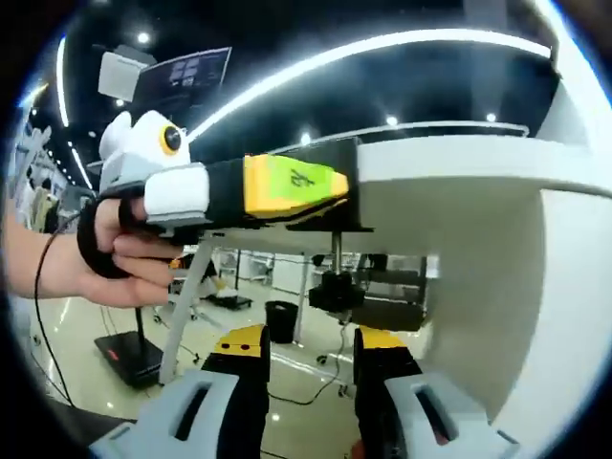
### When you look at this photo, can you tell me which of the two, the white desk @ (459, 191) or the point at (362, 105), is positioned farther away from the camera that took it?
the point at (362, 105)

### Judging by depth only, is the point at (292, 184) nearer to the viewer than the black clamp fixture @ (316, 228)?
yes

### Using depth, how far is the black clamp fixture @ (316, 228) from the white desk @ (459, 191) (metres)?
0.091 metres

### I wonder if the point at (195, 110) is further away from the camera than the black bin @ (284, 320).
no

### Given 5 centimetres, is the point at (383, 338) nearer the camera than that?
no

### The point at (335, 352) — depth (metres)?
1.218 metres

